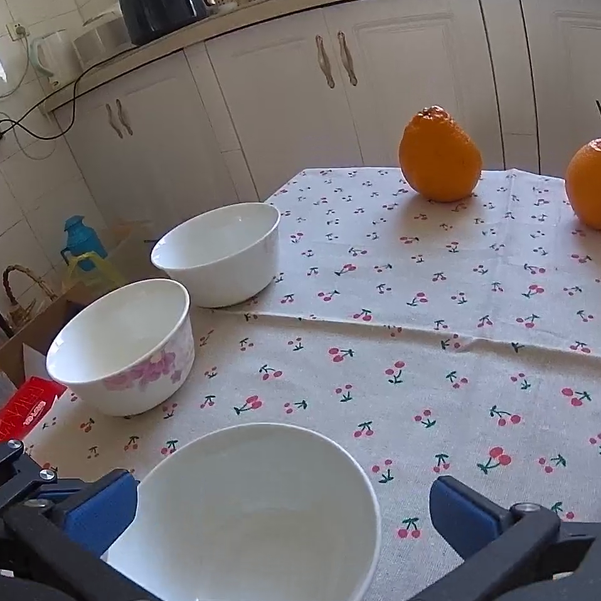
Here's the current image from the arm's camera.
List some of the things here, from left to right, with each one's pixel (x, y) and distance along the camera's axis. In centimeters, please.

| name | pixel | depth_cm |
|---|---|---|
| wicker basket | [19, 315] | 117.6 |
| white electric kettle | [53, 55] | 131.5 |
| blue plastic bottle | [82, 239] | 156.1 |
| white bowl | [130, 350] | 35.0 |
| white bowl | [224, 256] | 41.3 |
| orange fruit | [440, 161] | 38.5 |

